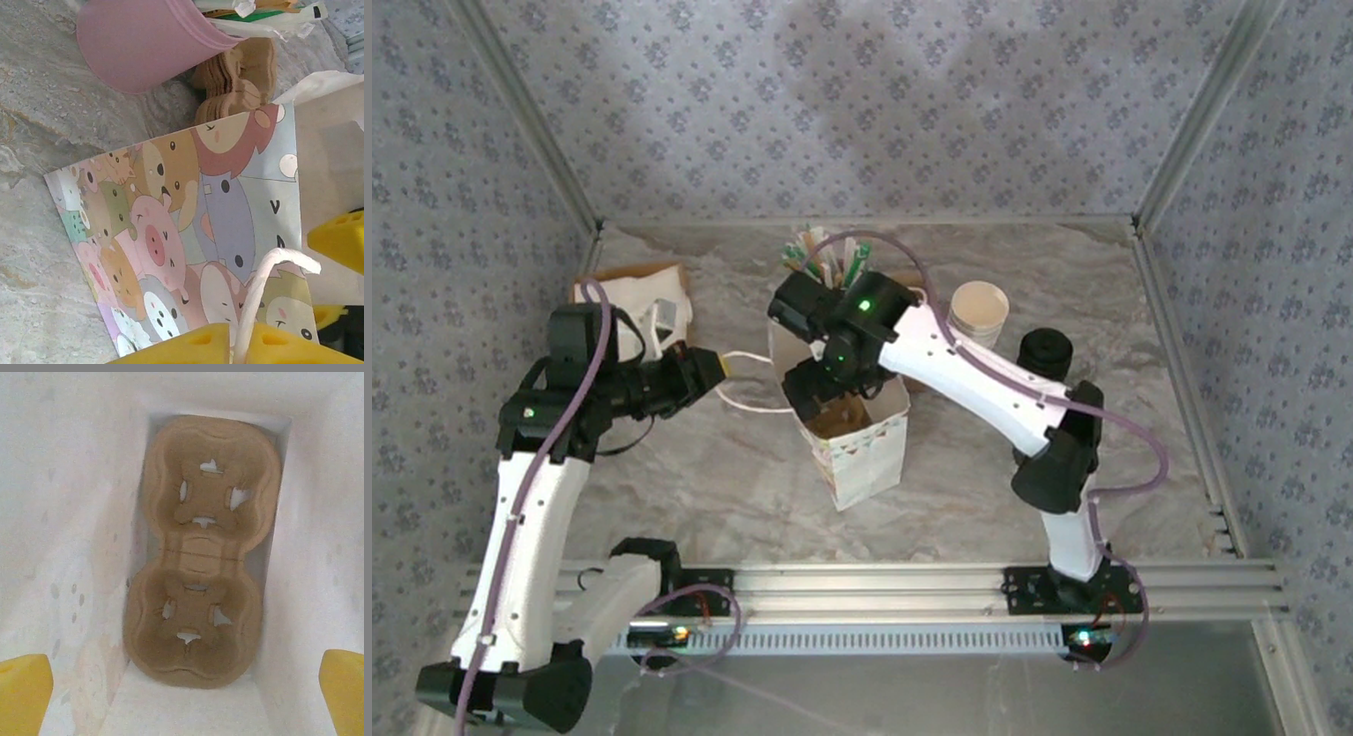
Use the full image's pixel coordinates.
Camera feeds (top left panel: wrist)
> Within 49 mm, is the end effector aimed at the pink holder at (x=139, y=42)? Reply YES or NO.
NO
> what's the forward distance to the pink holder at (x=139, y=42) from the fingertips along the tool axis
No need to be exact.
It's 27 cm.
